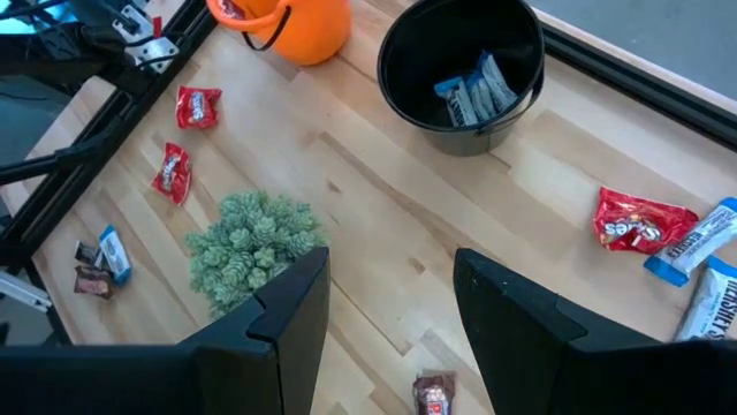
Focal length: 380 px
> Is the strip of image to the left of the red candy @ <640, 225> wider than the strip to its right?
yes
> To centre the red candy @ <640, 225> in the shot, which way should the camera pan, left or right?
right
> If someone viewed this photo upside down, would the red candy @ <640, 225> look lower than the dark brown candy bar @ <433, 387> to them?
yes
